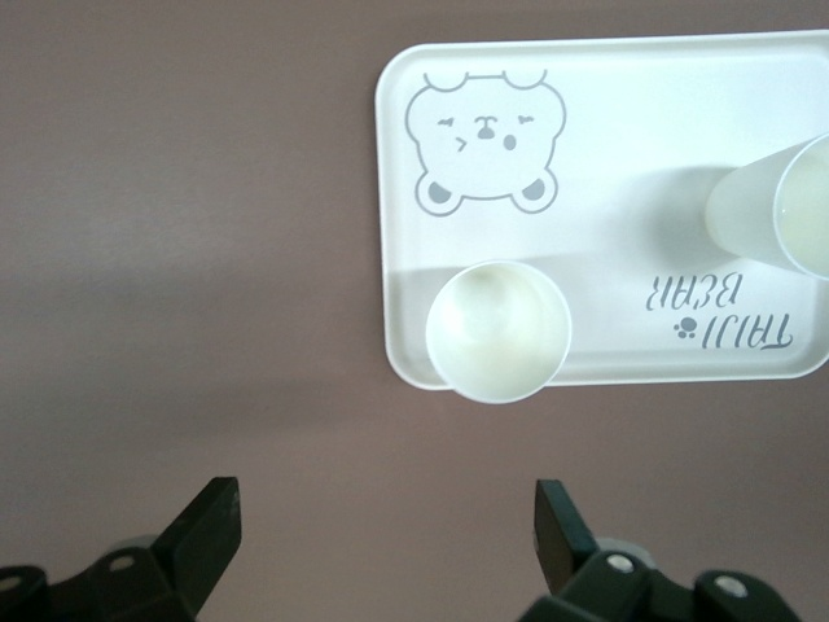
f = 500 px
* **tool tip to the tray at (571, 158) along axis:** 17.8 cm.
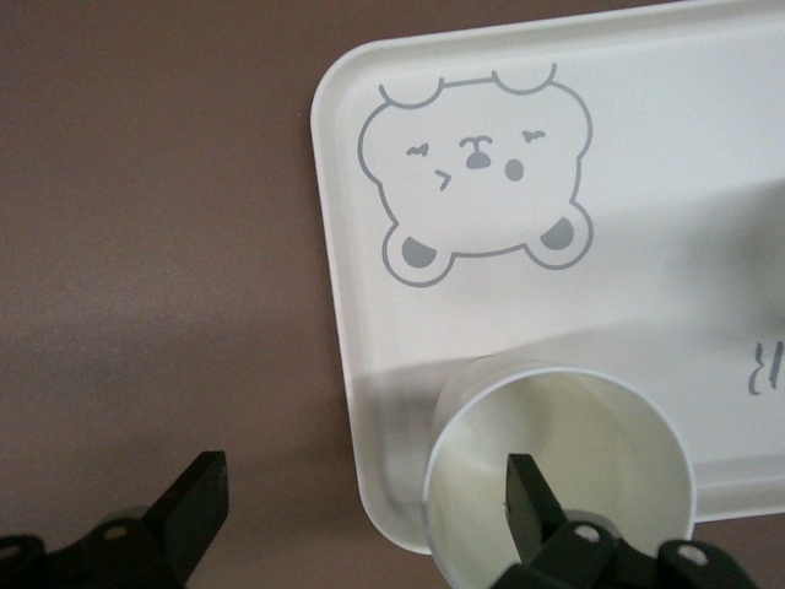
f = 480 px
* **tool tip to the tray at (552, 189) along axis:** 5.6 cm.
